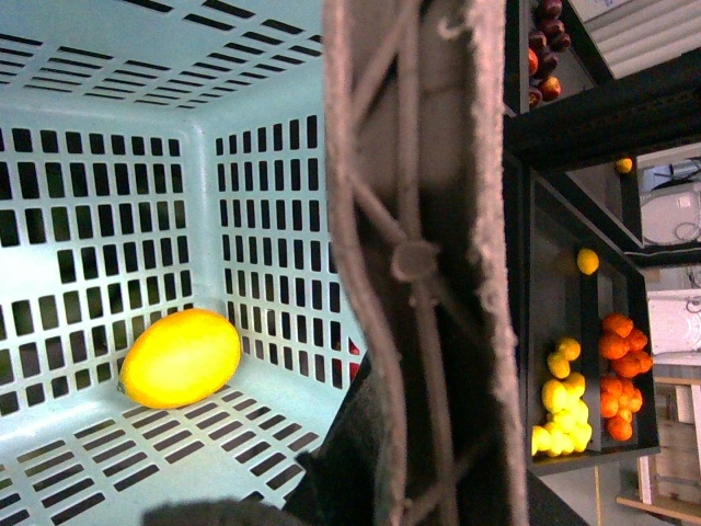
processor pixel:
not in frame
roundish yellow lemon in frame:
yes
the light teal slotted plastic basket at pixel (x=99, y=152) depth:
27.6 centimeters
